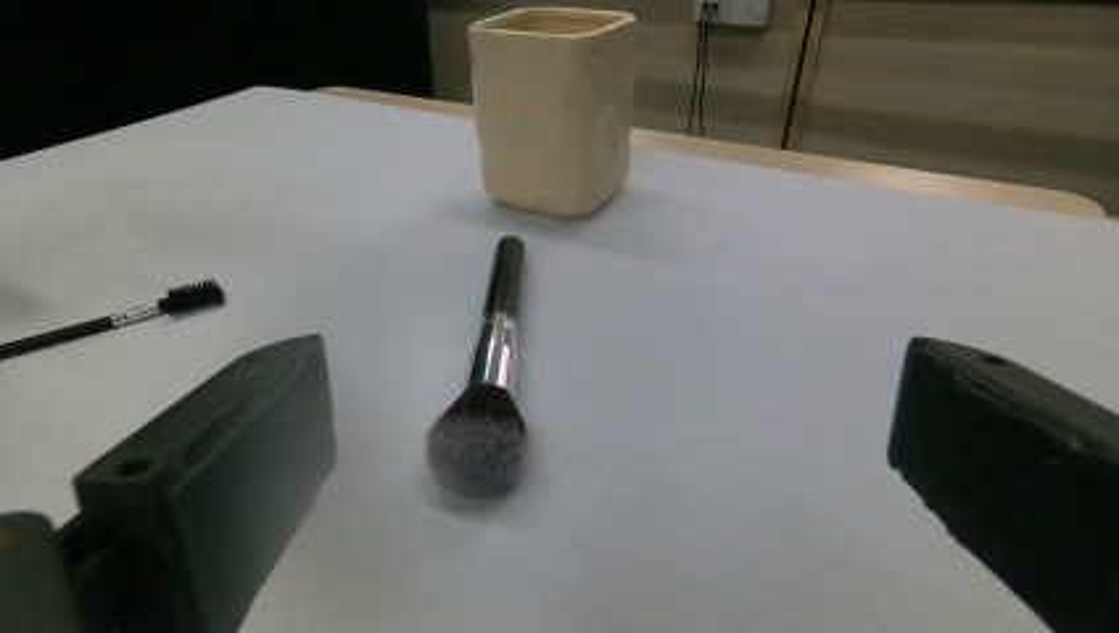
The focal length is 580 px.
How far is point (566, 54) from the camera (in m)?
0.30
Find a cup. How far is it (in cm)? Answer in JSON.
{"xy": [552, 56], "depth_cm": 29.9}
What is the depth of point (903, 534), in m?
0.18
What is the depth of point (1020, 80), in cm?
117.5
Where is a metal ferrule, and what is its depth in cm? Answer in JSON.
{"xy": [494, 354], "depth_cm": 23.4}
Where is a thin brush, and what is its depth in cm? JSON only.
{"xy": [191, 296], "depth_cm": 29.1}
